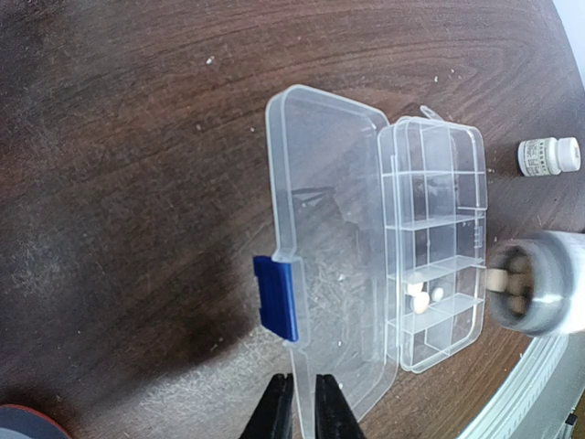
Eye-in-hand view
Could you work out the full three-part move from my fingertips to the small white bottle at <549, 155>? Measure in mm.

187 to the right; 64 up; 122 forward

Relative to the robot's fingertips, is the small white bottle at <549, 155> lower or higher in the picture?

higher

